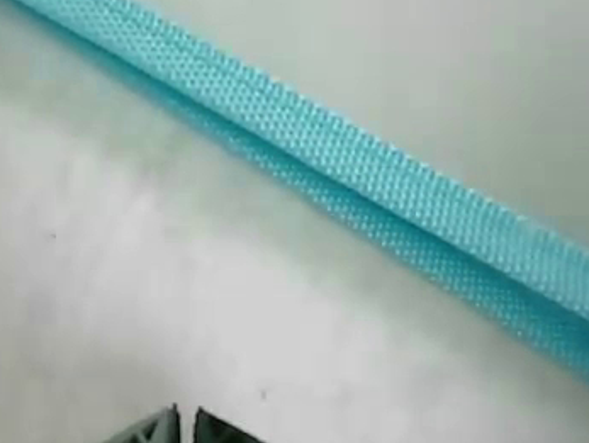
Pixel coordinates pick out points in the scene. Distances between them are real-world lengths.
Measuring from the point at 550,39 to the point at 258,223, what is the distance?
0.253 feet

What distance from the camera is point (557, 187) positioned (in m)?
0.173

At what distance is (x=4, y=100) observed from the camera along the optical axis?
0.183m

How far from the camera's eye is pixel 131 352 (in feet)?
0.551

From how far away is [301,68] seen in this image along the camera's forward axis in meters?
0.183

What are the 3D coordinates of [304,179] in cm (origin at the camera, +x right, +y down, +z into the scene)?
(0.2, -1.0, 17.6)

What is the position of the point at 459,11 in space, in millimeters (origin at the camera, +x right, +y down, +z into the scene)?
(37, -48, 185)

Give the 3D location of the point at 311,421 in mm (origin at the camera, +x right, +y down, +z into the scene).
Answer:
(4, 43, 163)

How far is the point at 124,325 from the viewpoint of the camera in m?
0.170

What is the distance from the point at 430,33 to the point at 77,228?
93 mm

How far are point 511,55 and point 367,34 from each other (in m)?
0.032

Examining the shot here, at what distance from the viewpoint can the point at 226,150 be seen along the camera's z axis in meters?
0.179

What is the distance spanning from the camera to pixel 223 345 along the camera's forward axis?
6.61 inches

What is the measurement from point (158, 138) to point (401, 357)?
7.5cm

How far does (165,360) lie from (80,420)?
2.3cm

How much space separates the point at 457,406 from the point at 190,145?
8.3 centimetres

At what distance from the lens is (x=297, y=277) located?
0.561 feet

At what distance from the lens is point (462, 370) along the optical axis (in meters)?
0.164
